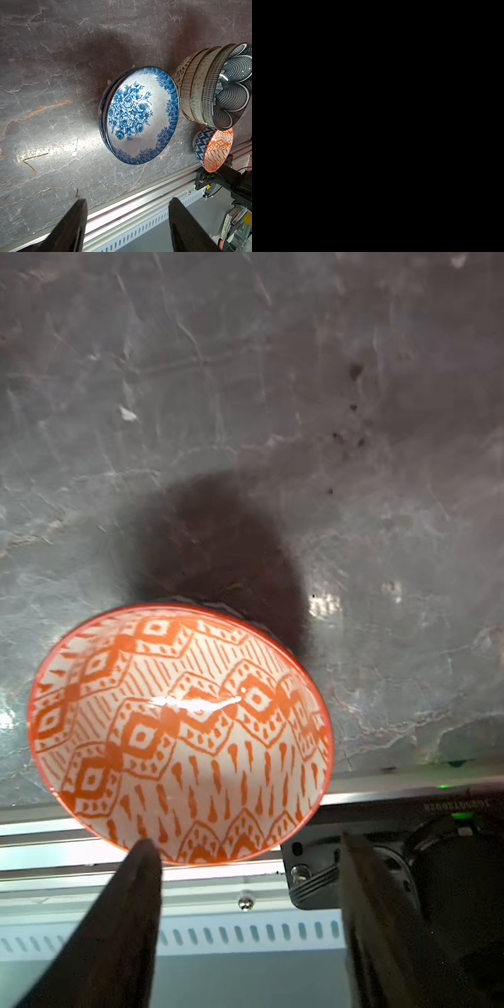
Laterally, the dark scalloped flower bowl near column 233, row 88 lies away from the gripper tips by 182 mm to the right.
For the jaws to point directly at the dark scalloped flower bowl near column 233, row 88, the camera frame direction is up.
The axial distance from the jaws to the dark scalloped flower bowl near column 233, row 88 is 182 mm.
